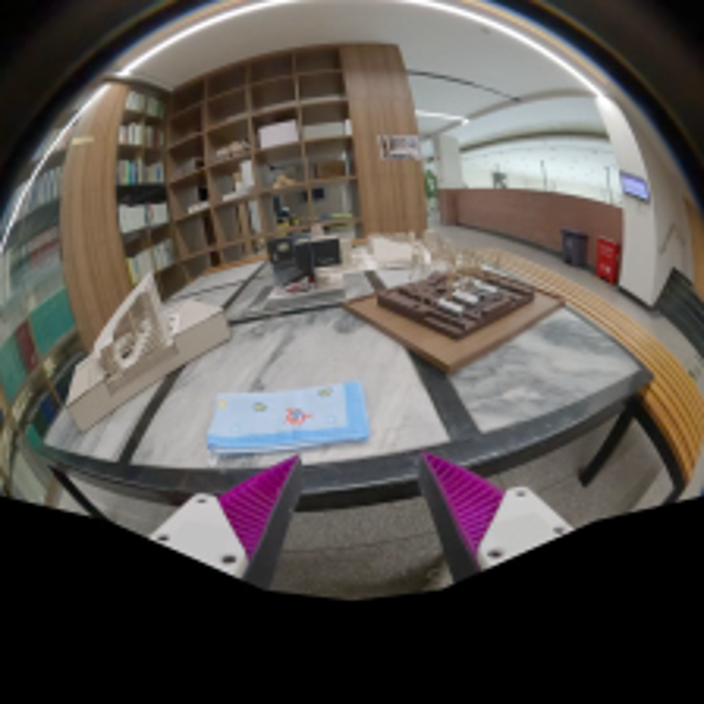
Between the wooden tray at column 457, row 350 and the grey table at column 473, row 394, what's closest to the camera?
The grey table

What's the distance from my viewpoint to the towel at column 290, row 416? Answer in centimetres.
Approx. 40.6 cm

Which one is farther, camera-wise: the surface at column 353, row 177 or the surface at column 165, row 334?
The surface at column 353, row 177

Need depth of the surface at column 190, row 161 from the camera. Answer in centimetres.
Approx. 257.3 cm

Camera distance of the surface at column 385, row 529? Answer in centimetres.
Approx. 64.2 cm

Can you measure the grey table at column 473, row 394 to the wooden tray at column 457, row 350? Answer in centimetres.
Approx. 13.2 cm

